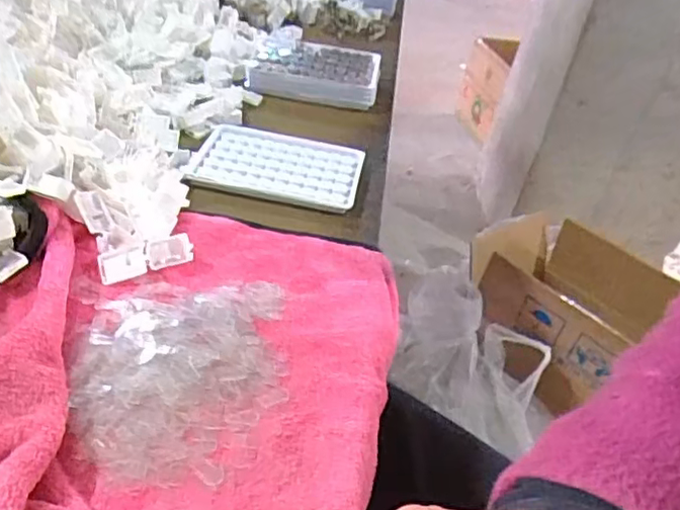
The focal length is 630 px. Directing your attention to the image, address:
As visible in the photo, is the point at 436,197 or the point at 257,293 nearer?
the point at 257,293

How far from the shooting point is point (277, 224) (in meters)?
0.450

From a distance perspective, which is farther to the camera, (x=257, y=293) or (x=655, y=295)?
(x=655, y=295)

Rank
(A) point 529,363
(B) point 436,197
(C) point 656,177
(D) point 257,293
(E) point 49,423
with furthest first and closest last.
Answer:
(B) point 436,197 → (C) point 656,177 → (A) point 529,363 → (D) point 257,293 → (E) point 49,423

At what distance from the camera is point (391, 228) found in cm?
166.4

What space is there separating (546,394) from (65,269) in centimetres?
101.0

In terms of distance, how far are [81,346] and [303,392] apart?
0.118 m

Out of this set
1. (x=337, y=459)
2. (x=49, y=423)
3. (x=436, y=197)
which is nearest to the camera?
(x=49, y=423)

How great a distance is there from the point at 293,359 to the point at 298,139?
9.63 inches

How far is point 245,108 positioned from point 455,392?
2.492ft

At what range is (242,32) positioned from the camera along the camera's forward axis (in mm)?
690

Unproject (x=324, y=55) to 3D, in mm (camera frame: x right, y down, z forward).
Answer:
(-16, -202, 641)

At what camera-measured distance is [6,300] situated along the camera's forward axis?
343 millimetres

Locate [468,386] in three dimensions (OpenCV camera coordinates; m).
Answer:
(0.228, 0.235, 1.154)

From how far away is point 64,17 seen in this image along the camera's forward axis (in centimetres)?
52.8

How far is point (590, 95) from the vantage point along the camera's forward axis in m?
1.630

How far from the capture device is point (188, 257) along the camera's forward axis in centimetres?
38.5

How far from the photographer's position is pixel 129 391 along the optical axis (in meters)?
0.303

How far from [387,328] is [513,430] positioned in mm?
761

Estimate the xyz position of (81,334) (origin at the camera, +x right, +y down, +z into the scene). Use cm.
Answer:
(-13.9, 4.3, 33.2)

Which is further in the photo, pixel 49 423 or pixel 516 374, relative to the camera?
pixel 516 374

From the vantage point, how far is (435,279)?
48.77 inches

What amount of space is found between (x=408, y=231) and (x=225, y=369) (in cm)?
140.3
